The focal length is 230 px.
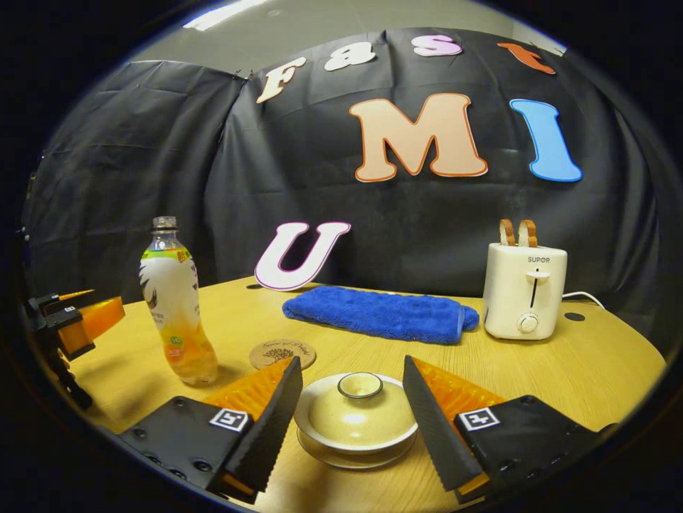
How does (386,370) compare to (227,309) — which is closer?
(386,370)

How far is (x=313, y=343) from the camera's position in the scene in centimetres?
34.1

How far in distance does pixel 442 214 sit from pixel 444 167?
0.151m

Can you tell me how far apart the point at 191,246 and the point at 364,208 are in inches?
32.55

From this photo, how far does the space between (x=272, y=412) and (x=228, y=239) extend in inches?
41.05

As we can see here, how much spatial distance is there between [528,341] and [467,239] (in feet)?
1.189

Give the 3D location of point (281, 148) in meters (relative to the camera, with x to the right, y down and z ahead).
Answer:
(-0.238, -0.472, 0.768)

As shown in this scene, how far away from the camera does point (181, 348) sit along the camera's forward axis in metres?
0.185

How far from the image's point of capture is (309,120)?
689mm

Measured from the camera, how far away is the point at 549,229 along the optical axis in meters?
0.403

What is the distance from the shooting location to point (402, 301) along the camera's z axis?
44.4 centimetres

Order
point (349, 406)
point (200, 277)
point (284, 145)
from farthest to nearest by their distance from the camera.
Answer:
point (200, 277) > point (284, 145) > point (349, 406)

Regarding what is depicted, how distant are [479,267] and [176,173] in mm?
1276

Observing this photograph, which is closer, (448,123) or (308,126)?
(448,123)

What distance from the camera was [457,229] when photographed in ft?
1.835

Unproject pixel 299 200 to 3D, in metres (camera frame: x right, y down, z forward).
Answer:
(-0.149, -0.224, 0.772)

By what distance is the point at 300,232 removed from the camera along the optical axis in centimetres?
77.1

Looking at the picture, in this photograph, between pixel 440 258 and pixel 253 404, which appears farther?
pixel 440 258

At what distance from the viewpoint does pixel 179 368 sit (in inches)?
7.23

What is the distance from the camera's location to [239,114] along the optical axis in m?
0.856

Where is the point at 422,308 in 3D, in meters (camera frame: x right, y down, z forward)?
(0.151, 0.112, 0.396)

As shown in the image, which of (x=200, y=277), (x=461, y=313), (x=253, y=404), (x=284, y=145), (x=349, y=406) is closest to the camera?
(x=253, y=404)

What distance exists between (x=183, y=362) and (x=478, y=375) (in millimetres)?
361
